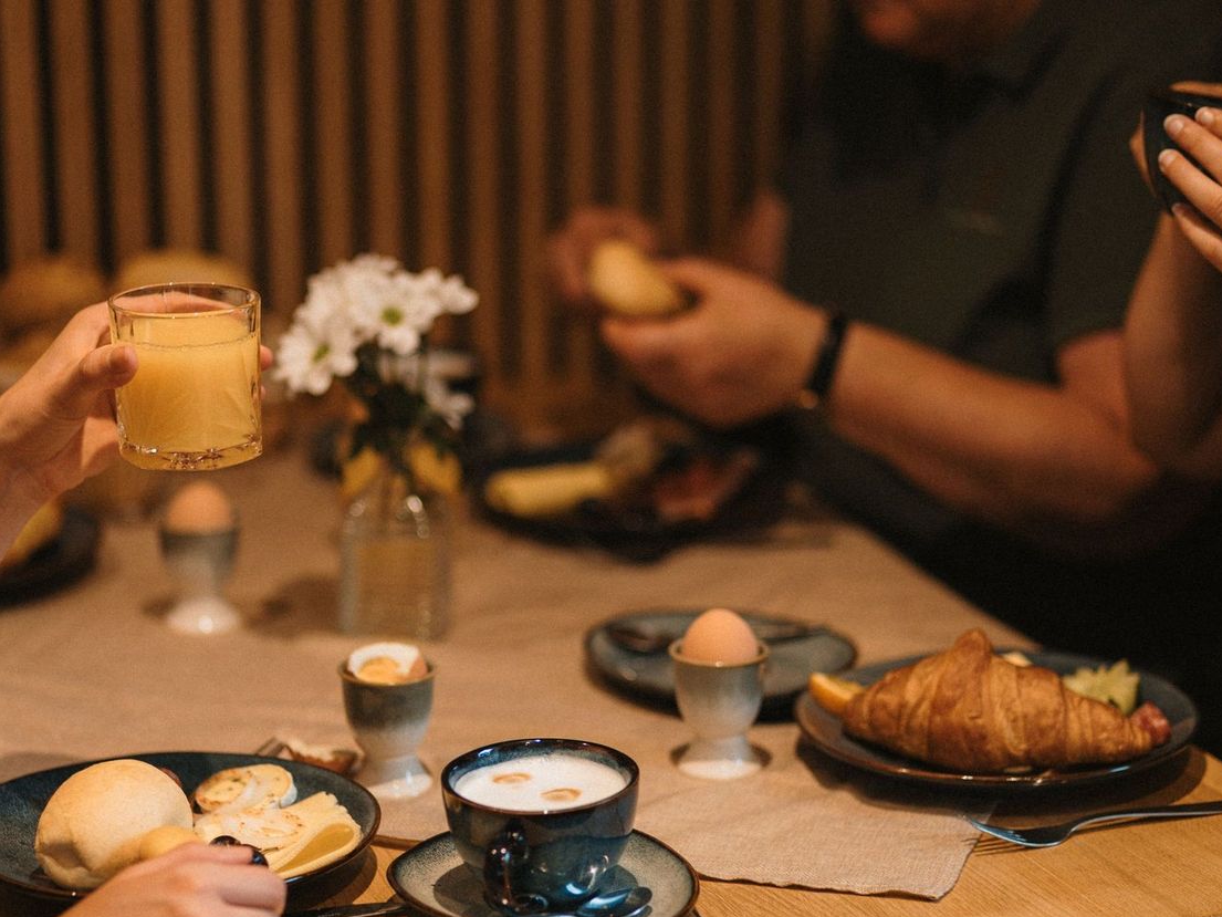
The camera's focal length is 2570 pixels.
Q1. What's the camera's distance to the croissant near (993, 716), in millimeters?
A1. Depth: 1401 mm.

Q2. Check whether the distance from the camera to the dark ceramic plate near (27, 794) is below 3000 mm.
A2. Yes.

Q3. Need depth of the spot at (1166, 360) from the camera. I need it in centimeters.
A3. The depth is 169.8 cm.

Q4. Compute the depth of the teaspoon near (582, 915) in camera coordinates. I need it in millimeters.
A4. Roughly 1247 mm.

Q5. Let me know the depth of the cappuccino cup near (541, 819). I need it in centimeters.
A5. 122.4 cm from the camera.

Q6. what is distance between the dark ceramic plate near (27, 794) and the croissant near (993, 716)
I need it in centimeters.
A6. Around 52.2 cm.

